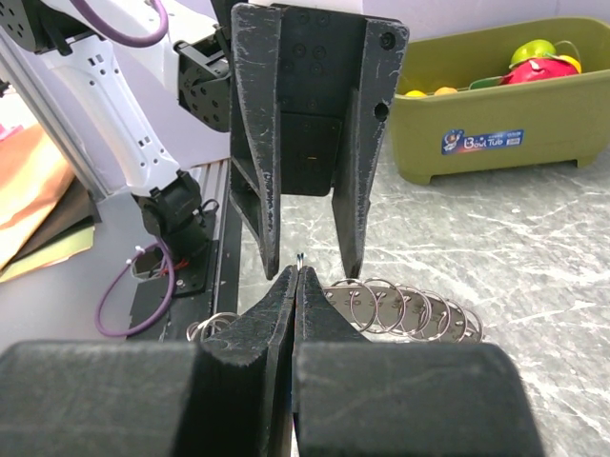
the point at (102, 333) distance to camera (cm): 53.1
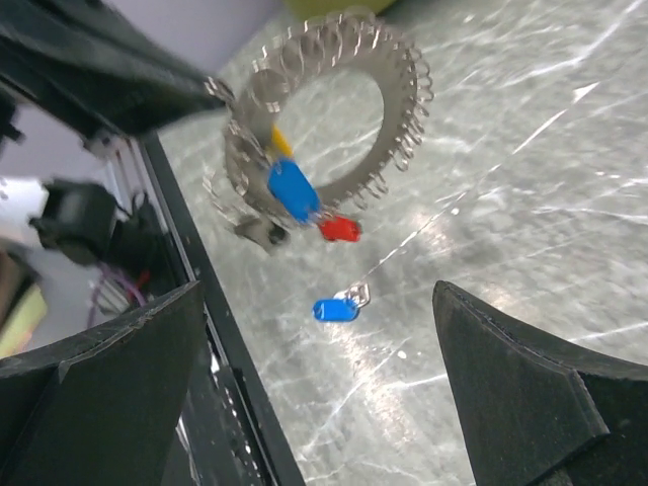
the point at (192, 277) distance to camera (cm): 51.1
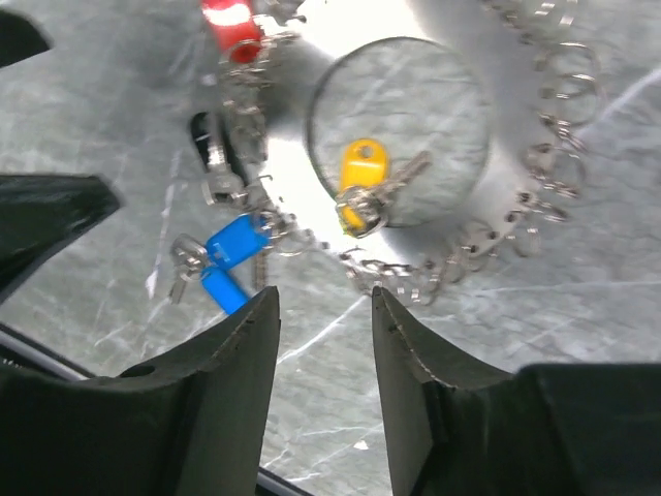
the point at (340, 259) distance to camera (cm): 22.5
